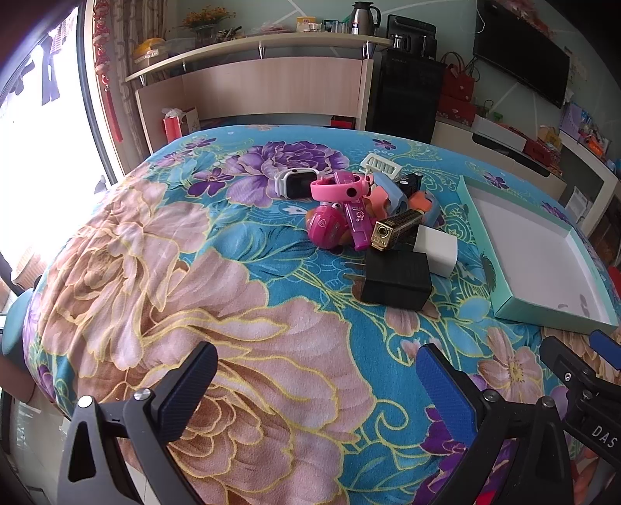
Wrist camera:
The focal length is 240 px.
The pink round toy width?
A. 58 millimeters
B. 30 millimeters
B
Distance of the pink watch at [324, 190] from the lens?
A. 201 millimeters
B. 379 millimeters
A
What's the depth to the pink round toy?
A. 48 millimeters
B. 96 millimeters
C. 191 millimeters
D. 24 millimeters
C
